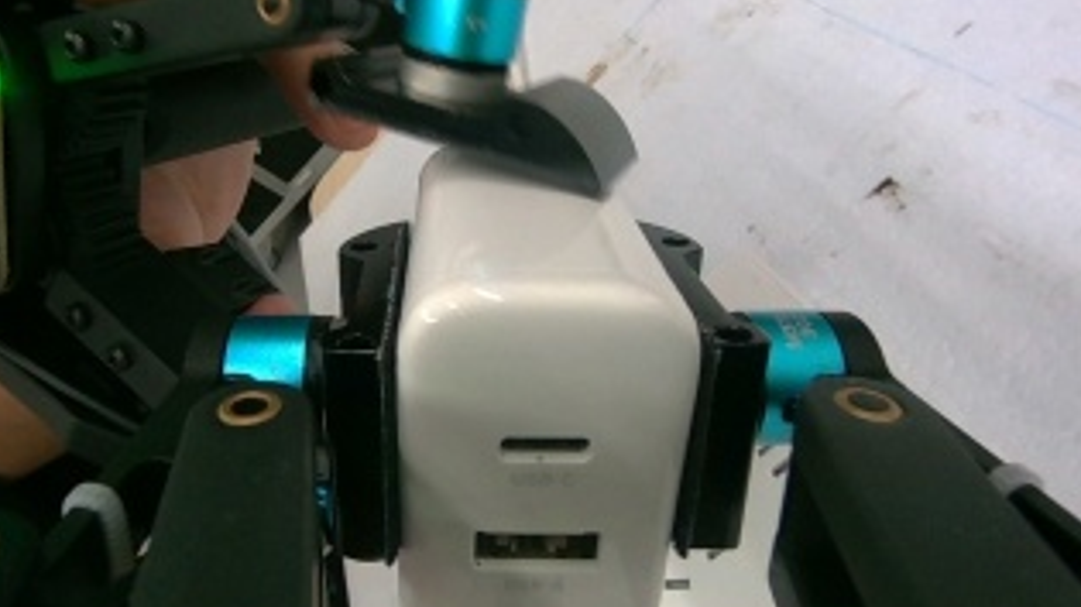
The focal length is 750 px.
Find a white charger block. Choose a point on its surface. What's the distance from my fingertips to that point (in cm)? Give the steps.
Where the fingertips would meet: pixel (493, 282), depth: about 11.2 cm
White charger block: pixel (550, 334), depth: about 6.8 cm
Ahead = object depth - fingertip depth = 6.8 - 11.2 = -4.4 cm
Right of the fingertips: about 0.2 cm
Down from the fingertips: about 0.2 cm
Straight-line distance = sqrt(ahead^2 + right^2 + down^2) = sqrt((-4.4)^2 + 0.2^2 + 0.2^2) = 4.4 cm
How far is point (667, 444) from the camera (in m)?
0.073
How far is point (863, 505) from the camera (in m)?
0.057
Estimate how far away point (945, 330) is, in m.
0.195
